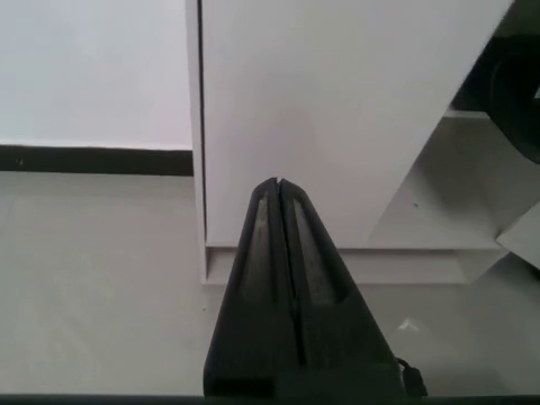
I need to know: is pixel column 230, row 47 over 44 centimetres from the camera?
Nope.
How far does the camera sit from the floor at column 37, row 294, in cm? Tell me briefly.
Around 63.5 centimetres.
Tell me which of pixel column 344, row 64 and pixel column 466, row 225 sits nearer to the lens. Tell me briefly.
Should be pixel column 344, row 64.
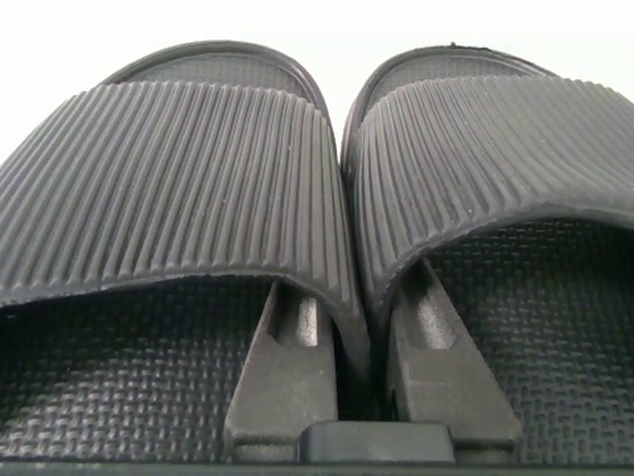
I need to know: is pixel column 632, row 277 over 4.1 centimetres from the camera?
Yep.
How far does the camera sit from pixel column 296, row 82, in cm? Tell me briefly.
Around 13.5 centimetres.
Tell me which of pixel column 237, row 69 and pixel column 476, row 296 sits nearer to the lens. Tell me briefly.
Should be pixel column 476, row 296.
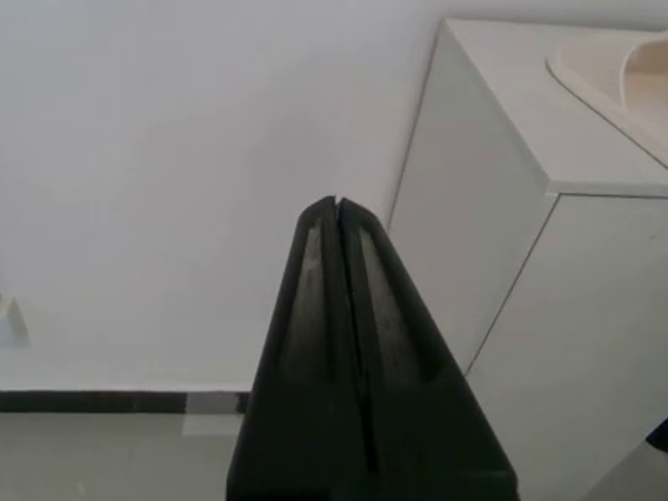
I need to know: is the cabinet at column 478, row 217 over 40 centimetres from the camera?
Yep.
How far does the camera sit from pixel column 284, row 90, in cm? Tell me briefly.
Around 64.9 centimetres.
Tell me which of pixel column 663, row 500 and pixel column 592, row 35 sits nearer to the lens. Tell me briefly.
Should be pixel column 592, row 35.
